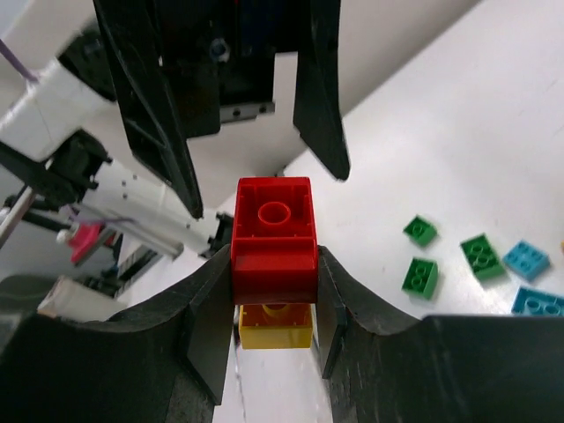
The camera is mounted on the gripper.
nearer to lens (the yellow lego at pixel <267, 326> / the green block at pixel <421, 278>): The yellow lego.
